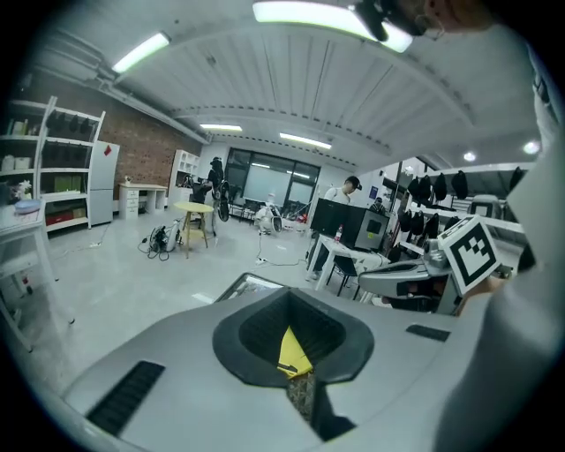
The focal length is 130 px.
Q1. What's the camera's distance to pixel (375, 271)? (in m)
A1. 0.18 m.

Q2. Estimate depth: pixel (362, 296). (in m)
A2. 1.65 m.

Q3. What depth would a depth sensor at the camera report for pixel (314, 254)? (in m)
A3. 1.88 m.

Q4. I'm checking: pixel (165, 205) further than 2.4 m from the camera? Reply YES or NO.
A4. YES.

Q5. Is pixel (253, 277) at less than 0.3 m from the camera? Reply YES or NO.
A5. NO.

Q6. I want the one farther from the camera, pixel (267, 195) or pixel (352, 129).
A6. Pixel (267, 195).

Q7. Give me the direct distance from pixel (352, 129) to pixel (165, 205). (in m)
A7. 5.57 m.

